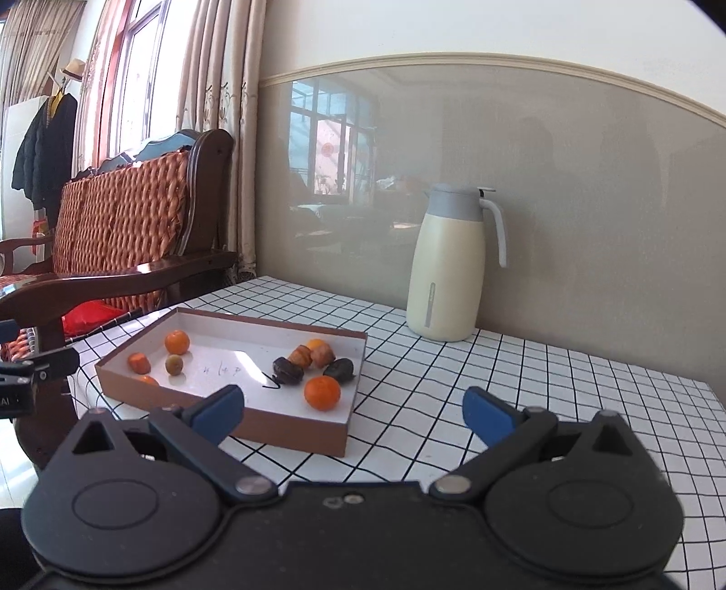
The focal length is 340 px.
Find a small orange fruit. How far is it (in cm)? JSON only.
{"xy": [321, 392], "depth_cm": 37.8}
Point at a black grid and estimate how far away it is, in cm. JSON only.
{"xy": [409, 431], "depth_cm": 36.6}
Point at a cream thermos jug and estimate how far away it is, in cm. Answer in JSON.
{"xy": [447, 273], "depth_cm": 54.7}
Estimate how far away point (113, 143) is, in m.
1.546
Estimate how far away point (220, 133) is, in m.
0.761
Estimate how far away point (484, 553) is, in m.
0.039
